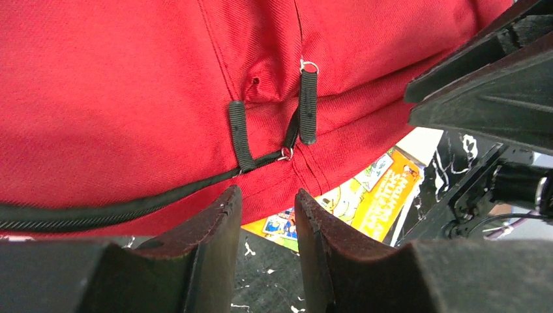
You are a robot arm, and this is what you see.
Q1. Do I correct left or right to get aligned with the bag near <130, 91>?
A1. left

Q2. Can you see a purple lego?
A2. no

